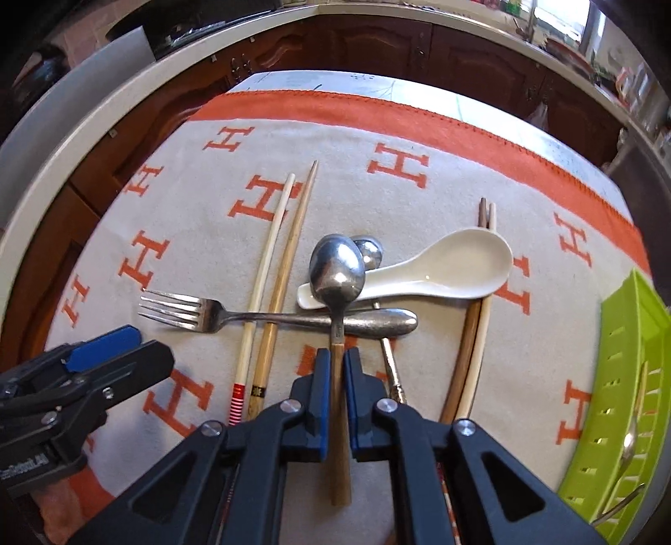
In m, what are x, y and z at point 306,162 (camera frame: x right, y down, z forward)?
(-0.024, -0.101, 0.188)

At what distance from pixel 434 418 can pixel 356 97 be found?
312mm

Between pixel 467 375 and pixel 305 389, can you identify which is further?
pixel 467 375

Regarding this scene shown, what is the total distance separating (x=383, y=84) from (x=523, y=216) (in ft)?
0.83

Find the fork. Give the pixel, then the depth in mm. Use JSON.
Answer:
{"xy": [269, 317], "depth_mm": 134}

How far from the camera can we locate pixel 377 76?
0.905 ft

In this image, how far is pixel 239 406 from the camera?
118mm

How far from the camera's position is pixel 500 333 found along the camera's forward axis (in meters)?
0.13

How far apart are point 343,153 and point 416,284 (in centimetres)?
12.7

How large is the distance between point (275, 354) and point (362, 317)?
5.0 cm

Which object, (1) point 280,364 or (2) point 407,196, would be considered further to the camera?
(2) point 407,196

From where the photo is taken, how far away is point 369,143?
0.20m

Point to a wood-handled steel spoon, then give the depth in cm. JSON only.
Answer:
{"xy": [338, 268], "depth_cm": 12.7}

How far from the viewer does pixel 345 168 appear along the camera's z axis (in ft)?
0.60

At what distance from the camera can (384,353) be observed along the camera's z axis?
128 mm

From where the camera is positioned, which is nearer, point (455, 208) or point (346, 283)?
point (346, 283)

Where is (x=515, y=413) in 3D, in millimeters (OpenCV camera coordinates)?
(105, 73, 110)

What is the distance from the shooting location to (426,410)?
4.58 inches

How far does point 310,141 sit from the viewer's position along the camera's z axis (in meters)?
0.20
